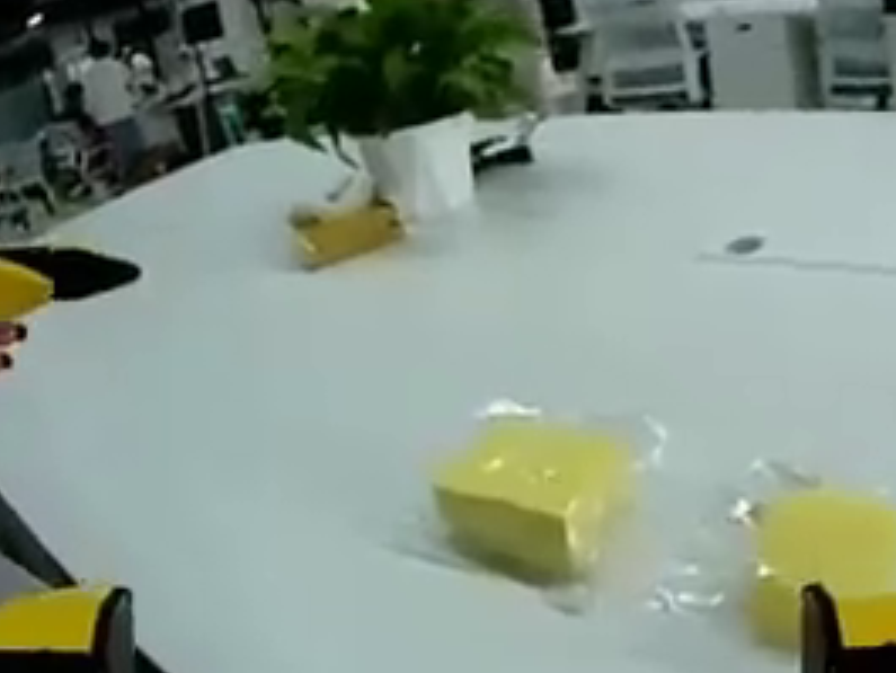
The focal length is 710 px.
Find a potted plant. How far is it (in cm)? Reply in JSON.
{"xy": [404, 65], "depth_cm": 82.6}
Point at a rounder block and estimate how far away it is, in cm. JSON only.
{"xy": [833, 542], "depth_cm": 27.5}
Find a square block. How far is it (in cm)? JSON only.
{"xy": [529, 488], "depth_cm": 36.2}
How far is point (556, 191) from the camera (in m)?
0.97
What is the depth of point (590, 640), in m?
0.31
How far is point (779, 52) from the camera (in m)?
3.00
